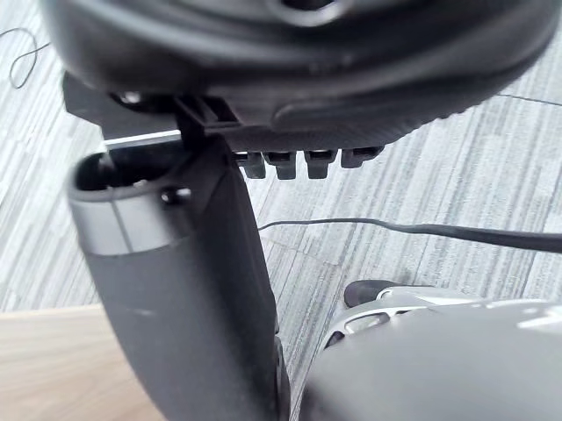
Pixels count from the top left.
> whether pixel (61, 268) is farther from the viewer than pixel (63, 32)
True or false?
True
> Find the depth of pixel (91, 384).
Roughly 37.3 centimetres
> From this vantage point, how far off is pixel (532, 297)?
Roughly 48.5 centimetres
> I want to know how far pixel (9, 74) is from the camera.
Roughly 110.8 centimetres
